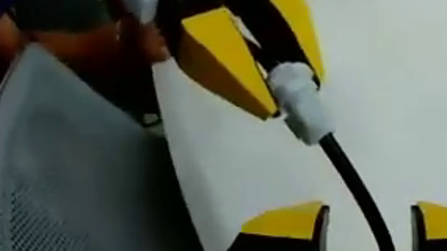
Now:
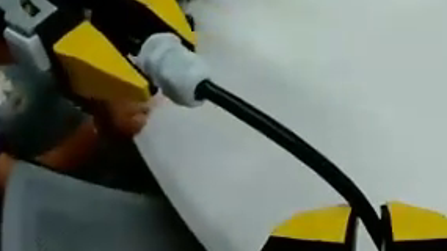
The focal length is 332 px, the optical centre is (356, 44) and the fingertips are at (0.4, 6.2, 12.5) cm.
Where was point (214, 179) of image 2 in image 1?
[221, 148]
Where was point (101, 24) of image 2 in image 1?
[238, 19]
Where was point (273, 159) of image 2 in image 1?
[278, 147]
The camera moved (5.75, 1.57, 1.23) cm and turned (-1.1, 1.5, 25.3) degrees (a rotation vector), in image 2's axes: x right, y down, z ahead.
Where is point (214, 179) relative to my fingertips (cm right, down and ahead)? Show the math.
In image 1: (221, 148)
Lens distortion: too large to triangulate
Estimated depth: about 29.4 cm
Right of the camera: about -14.4 cm
Down from the camera: about 13.6 cm
Offset = (right, down, depth) - fingertips = (-14.4, 13.6, 29.4) - (0.4, 6.2, 12.5) = (-14.8, 7.4, 16.9) cm
Between the fingers? no
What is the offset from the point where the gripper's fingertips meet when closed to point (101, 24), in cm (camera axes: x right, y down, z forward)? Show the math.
In image 1: (238, 19)
Lens distortion: too large to triangulate
Estimated depth: about 13.5 cm
Right of the camera: about -13.3 cm
Down from the camera: about -1.1 cm
Offset = (right, down, depth) - fingertips = (-13.3, -1.1, 13.5) - (0.4, 6.2, 12.5) = (-13.7, -7.3, 1.0) cm
Between the fingers? no
